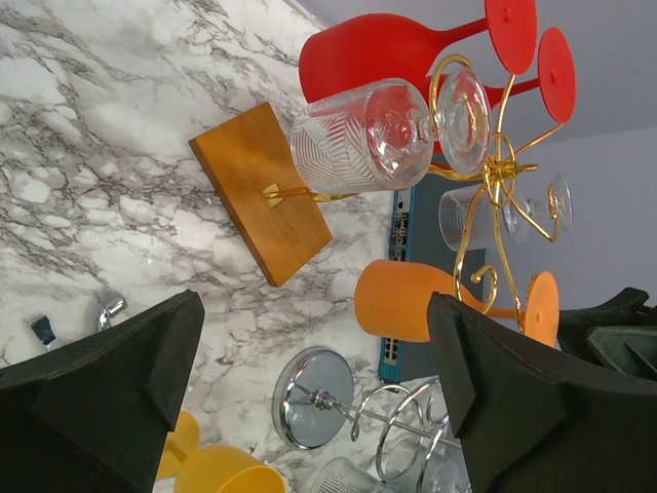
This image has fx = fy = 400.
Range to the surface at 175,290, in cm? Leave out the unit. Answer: 45.8
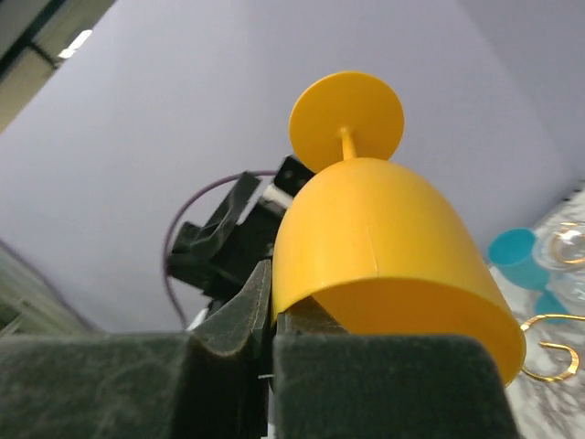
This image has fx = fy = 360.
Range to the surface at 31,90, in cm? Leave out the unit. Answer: 200.4
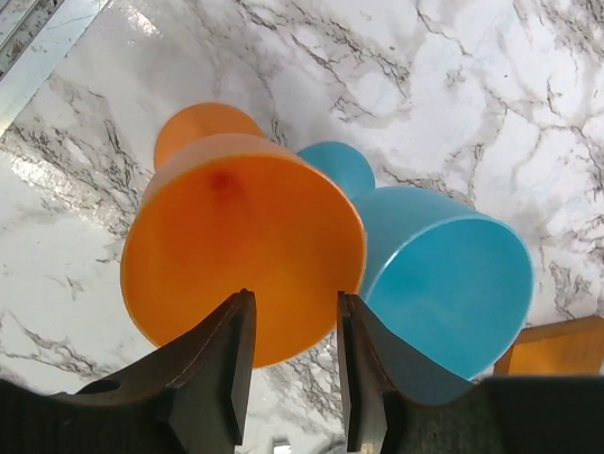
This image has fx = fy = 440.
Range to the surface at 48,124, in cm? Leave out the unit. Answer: 27.0
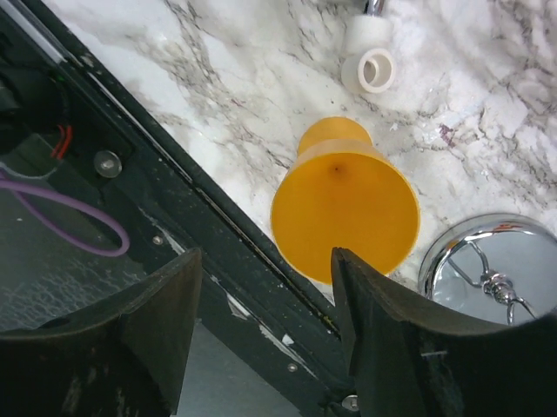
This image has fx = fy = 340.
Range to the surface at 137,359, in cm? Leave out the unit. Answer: 8.5
